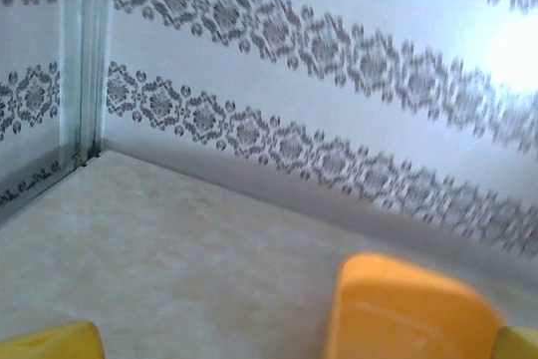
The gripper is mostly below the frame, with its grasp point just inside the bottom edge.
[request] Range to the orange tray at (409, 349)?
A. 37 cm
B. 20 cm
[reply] A. 37 cm
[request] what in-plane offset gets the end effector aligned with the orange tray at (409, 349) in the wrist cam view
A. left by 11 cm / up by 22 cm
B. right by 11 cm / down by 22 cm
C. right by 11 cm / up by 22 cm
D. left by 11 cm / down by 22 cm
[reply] B. right by 11 cm / down by 22 cm
